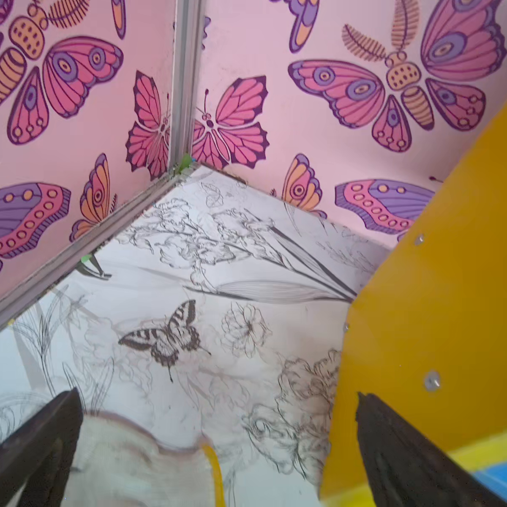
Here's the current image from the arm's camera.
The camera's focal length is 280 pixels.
Is the beige cloth at pixel <134, 461> found on the right side of the jaws from the camera's view? Return a boolean.
false
In the image, to point at the beige cloth at pixel <134, 461>, up or down for the end effector?
down
If I'm looking through this camera, how far away is the beige cloth at pixel <134, 461> (cm)?
roughly 21.7cm
